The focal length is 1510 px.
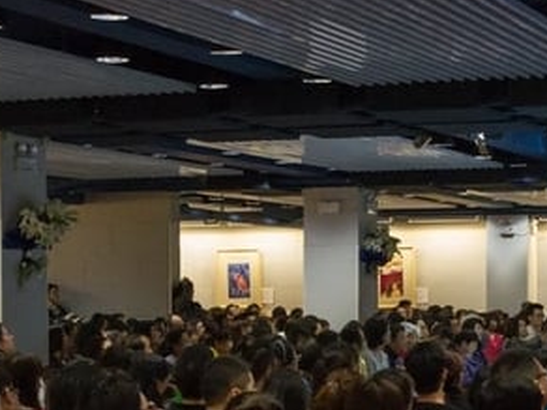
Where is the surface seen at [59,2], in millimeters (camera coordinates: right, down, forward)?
(-1200, -1131, 8595)

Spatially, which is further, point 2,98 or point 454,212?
point 454,212

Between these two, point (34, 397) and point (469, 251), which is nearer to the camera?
point (34, 397)

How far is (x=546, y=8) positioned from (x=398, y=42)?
3.44ft

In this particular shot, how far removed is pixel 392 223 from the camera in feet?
106

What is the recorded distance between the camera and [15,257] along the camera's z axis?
46.6 ft

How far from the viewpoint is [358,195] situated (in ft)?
71.1

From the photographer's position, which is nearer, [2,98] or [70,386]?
[70,386]

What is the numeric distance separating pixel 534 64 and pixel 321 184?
10.6m

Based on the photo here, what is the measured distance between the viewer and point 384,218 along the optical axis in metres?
30.8

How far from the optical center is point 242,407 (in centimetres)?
549

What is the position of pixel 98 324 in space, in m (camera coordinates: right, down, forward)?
(-1.65, 1.13, 14.22)

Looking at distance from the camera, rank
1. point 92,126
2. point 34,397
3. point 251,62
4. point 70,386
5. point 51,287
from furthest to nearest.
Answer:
point 51,287
point 92,126
point 251,62
point 34,397
point 70,386

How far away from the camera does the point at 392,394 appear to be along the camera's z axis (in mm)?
6307

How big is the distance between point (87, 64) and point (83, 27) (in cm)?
168

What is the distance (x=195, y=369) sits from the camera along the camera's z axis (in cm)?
809

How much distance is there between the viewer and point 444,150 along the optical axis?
56.5ft

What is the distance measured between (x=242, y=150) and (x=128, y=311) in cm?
593

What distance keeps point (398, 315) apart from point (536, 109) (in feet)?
18.7

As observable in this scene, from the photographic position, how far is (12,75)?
11636mm

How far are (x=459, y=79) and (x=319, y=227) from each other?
1009 centimetres

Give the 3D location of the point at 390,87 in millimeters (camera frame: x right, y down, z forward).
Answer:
(942, -946, 12149)

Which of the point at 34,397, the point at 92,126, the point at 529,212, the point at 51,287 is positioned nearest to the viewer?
the point at 34,397
